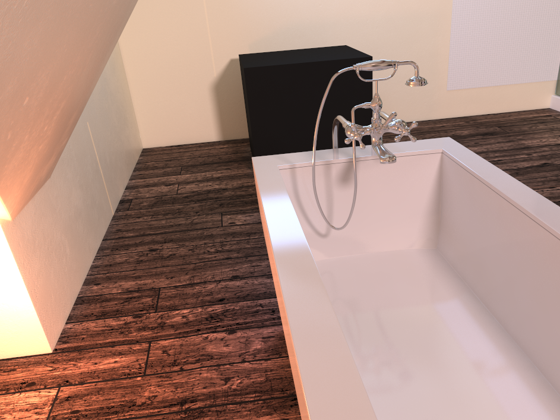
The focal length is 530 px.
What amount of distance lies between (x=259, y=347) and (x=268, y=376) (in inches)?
6.7

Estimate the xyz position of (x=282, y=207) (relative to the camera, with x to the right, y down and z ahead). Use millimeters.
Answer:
(9, -7, 1568)

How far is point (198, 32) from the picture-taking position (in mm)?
4465

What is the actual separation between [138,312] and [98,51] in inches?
43.7

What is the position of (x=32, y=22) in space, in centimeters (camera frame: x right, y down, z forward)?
(-41, -31, 90)

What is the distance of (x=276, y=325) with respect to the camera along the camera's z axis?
2.15 meters

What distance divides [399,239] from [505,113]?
358cm

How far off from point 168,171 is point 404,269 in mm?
2643

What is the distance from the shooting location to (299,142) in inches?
149

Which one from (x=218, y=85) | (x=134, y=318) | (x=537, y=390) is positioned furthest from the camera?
(x=218, y=85)

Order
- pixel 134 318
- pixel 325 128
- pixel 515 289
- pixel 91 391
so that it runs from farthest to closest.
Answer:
pixel 325 128, pixel 134 318, pixel 91 391, pixel 515 289

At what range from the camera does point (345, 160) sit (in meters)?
1.96

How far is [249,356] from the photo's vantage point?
6.52 ft

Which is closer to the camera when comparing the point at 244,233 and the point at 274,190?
the point at 274,190

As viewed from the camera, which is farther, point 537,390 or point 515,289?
point 515,289

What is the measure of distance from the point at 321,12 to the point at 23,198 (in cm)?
334

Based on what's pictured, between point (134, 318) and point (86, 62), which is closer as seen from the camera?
point (86, 62)

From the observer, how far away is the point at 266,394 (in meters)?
1.80

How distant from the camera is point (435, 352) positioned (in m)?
1.47

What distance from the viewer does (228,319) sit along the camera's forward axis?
222 cm

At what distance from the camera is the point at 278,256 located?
50.7 inches

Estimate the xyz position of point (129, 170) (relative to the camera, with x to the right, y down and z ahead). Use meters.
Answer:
(-1.16, -0.31, 4.09)

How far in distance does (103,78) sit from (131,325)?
2.10 m
